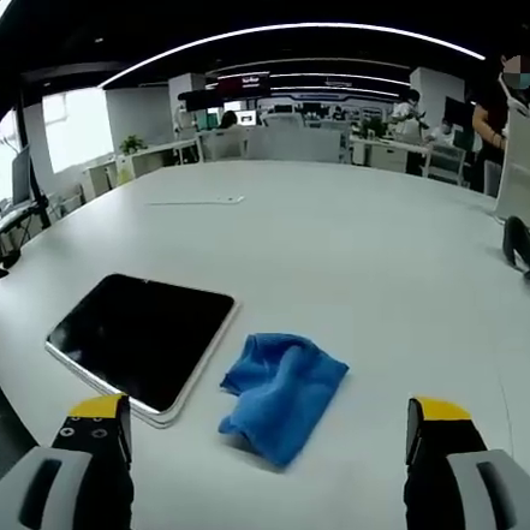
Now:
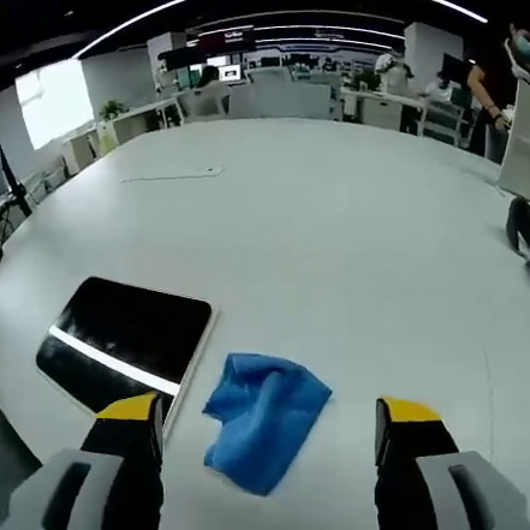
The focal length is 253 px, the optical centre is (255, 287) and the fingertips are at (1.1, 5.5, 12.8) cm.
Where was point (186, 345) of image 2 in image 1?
[207, 329]
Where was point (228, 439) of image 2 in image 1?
[248, 404]
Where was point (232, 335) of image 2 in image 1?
[251, 327]
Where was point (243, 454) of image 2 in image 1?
[263, 415]
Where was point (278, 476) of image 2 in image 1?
[297, 448]
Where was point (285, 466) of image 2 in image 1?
[304, 439]
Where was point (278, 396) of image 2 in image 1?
[298, 369]
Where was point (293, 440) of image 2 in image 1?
[312, 412]
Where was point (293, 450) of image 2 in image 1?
[312, 422]
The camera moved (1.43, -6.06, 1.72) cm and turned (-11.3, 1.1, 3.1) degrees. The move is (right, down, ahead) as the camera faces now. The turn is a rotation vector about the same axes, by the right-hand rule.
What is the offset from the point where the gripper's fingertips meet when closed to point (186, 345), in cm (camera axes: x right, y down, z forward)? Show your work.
Match in image 1: (207, 329)
Lens distortion: small
Corrected for the turn = (207, 329) rotated by (11.3, -1.1, -3.1) degrees = (204, 281)
Shift in y = 281 − 345 = -64 px
Pixels from centre = 281 − 287 = -6 px
Depth = (focal length × move down − pixels from centre × move ahead) ÷ shift = (253 × (-6.06) − (-6) × 1.72) ÷ (-64) = (-1533.18 − (-10.32)) ÷ (-64) = -1522.86 ÷ (-64) = 23.8 cm
Right of the camera ≈ -6.7 cm
Down from the camera ≈ 5.7 cm
Offset = (right, down, depth) − fingertips = (-6.7, 5.7, 23.8) − (1.1, 5.5, 12.8) = (-7.8, 0.2, 11.0) cm
If I closed now, would that point be between the fingertips? no
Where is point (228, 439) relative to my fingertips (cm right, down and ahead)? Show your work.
Match in image 1: (248, 404)
Lens distortion: too large to triangulate
Depth ≈ 15.3 cm
Right of the camera ≈ -1.8 cm
Down from the camera ≈ 10.6 cm
Offset = (right, down, depth) − fingertips = (-1.8, 10.6, 15.3) − (1.1, 5.5, 12.8) = (-2.9, 5.1, 2.5) cm
If I closed now, would that point be between the fingertips? no
